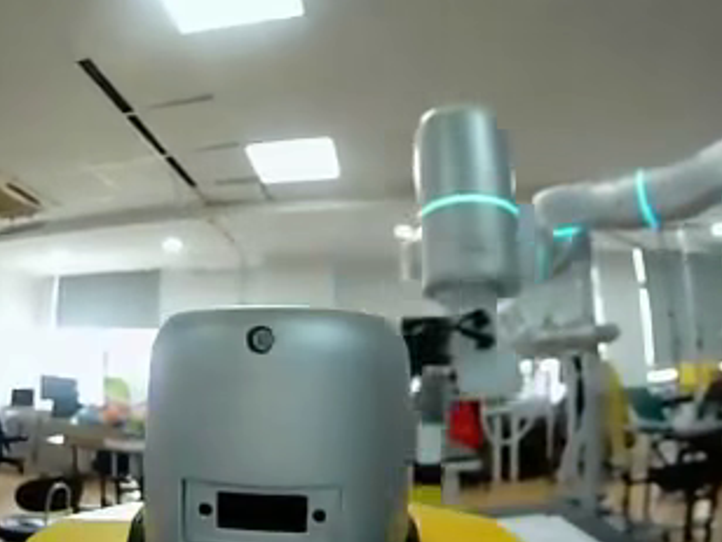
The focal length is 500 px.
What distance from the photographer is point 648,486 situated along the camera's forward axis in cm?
224.3

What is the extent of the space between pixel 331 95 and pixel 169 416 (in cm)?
292.8

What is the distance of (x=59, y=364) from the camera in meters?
4.79

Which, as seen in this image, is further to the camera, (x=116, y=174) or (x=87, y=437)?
(x=116, y=174)

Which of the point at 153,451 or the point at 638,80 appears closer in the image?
the point at 153,451

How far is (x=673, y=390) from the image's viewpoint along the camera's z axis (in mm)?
3786

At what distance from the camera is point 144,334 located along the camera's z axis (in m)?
4.92

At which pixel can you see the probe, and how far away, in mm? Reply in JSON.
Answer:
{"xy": [273, 538], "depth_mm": 68}

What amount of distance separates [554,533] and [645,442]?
2.35 meters

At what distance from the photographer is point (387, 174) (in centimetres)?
384.7

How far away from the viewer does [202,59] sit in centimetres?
233.2

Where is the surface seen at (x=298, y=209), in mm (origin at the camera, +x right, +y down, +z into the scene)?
(-525, -524, 4220)

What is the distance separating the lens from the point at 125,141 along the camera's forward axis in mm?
2999

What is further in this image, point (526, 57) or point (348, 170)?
point (348, 170)

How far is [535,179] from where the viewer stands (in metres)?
3.96

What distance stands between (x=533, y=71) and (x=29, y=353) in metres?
5.86

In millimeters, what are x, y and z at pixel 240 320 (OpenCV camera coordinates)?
(-19, 8, 77)

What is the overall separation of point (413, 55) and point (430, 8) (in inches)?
14.52
